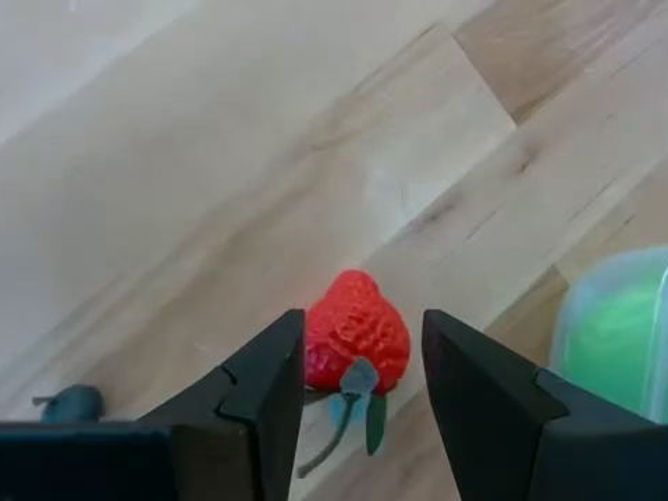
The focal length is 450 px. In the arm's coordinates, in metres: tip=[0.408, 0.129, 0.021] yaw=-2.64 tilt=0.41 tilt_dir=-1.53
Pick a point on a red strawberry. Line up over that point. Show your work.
Red strawberry: pixel (356, 341)
Spot straight below the gripper: (359, 325)
Offset right in the picture ≈ -0.001 m
Offset up in the picture ≈ -0.004 m
Picture right, in the arm's axes = (cos(yaw), sin(yaw)) = (cos(-2.64), sin(-2.64)) = (-0.877, -0.481)
Picture up, in the arm's axes = (-sin(yaw), cos(yaw)) = (0.481, -0.877)
Move = offset right × picture right + offset up × picture up = -0.001 × (-0.877, -0.481) + (-0.004) × (0.481, -0.877) = (-0.001, 0.004) m
New position = tip + move = (0.408, 0.129) + (-0.001, 0.004) = (0.407, 0.133) m
Distance to move = √((-0.001)² + 0.004²) = 0.004 m
Lined up to begin with (within 0.02 m)? 0.004 < 0.02, so yes
